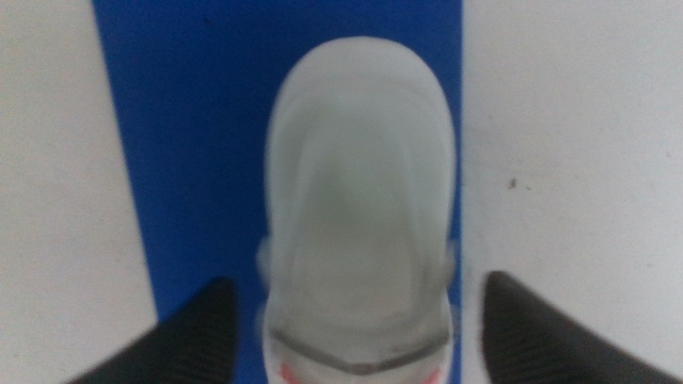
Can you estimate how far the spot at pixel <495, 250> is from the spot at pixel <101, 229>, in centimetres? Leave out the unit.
12.1
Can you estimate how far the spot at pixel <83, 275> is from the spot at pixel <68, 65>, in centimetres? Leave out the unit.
6.4
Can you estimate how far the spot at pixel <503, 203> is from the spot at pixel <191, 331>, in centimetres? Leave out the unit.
9.5
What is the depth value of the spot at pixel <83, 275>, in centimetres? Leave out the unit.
15.3
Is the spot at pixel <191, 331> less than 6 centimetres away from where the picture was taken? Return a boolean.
False
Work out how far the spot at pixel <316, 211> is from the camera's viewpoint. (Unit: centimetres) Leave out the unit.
13.6
